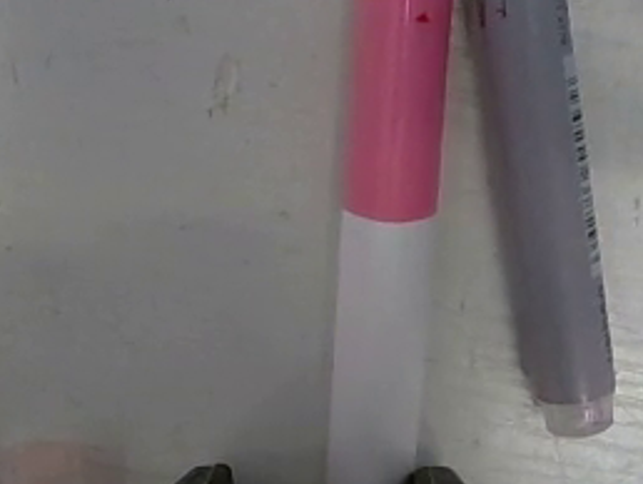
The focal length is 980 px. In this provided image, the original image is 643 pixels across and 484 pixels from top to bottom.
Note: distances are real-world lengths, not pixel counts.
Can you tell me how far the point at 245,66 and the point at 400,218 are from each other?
0.095 ft

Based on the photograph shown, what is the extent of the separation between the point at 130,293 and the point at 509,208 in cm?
5.5

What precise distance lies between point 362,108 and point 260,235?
0.077ft

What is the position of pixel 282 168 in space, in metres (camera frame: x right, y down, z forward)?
(-0.005, -0.010, 0.138)

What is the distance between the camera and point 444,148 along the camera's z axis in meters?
0.137

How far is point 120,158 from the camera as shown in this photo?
0.455ft

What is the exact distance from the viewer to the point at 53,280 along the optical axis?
0.142 meters

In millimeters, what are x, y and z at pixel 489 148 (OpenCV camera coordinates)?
(23, -13, 136)

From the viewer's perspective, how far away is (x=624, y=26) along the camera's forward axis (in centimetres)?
13.3

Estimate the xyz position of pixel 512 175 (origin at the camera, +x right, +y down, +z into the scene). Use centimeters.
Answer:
(2.6, -0.9, 13.3)

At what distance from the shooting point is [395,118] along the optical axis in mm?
129

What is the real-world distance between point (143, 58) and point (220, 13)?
0.039 ft

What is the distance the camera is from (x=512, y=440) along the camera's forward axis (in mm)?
145

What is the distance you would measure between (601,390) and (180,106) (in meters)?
0.070

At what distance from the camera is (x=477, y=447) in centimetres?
14.6

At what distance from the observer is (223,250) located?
0.141 m

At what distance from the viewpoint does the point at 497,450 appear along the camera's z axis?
14.6 cm
